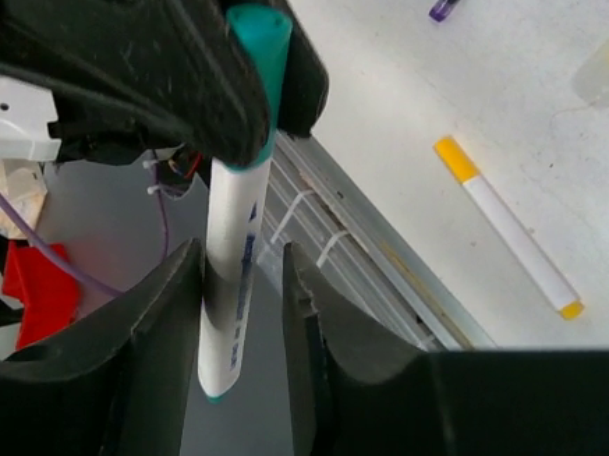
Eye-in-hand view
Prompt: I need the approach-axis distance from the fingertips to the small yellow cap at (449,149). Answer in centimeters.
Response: 14.8 cm

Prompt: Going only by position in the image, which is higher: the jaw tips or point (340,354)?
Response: the jaw tips

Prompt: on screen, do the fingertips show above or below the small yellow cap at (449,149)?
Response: below

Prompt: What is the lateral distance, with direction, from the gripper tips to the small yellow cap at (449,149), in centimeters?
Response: right: 11.7 cm

